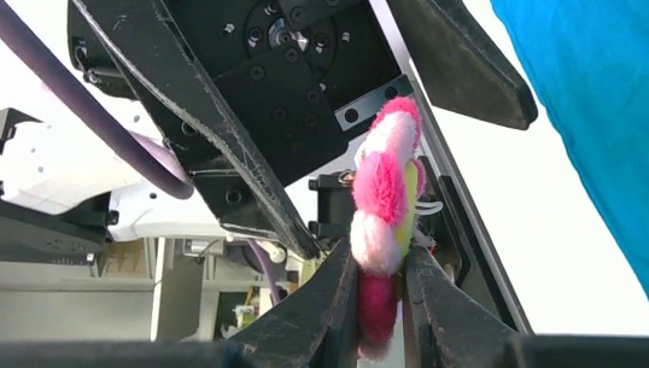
**Compute the depth of point 198,165 in camera coordinates.
a) 9.4 centimetres
b) 20.0 centimetres**
b) 20.0 centimetres

**Report the point-to-point distance between point 198,165 and point 161,332.
a) 72.4 centimetres
b) 36.6 centimetres
c) 51.5 centimetres
d) 101.8 centimetres**
d) 101.8 centimetres

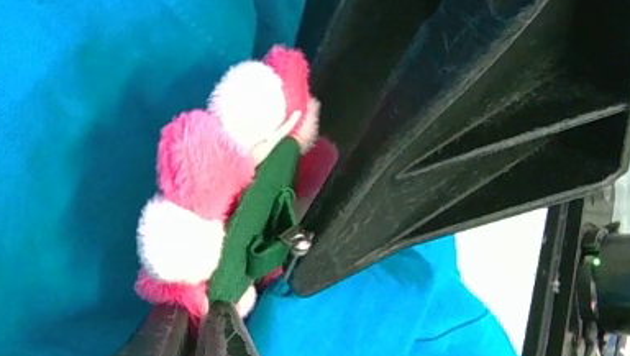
**Compute the depth of point 474,7 in camera coordinates.
a) 12.9 centimetres
b) 7.7 centimetres**
a) 12.9 centimetres

**Report the point-to-point distance between point 511,299 and point 194,338.
a) 14.9 centimetres
b) 47.9 centimetres
c) 85.8 centimetres
d) 26.7 centimetres**
d) 26.7 centimetres

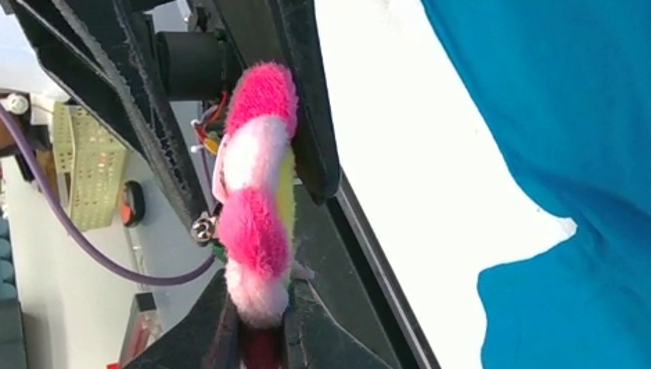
**Compute the depth of point 83,305 in camera coordinates.
a) 167.9 centimetres
b) 115.2 centimetres
c) 356.8 centimetres
d) 244.8 centimetres**
d) 244.8 centimetres

**Report the point-to-point distance between point 283,215 and point 622,201.
a) 10.7 centimetres
b) 17.6 centimetres
c) 29.0 centimetres
d) 6.5 centimetres**
b) 17.6 centimetres

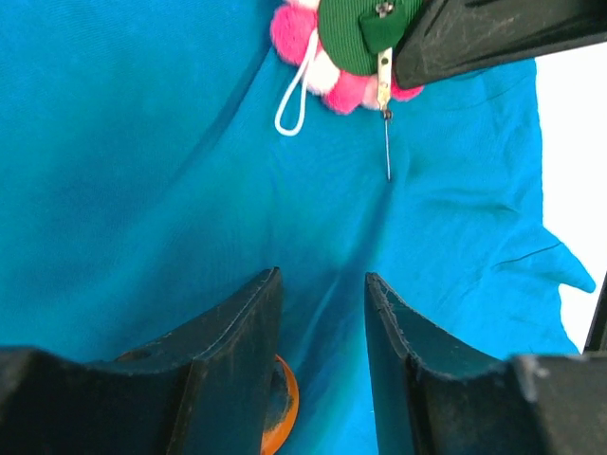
**Compute the depth of point 427,325 in camera coordinates.
a) 9.2 centimetres
b) 15.2 centimetres**
a) 9.2 centimetres

**Report the point-to-point distance between point 574,304 and point 248,160.
a) 54.7 centimetres
b) 110.3 centimetres
c) 27.1 centimetres**
c) 27.1 centimetres

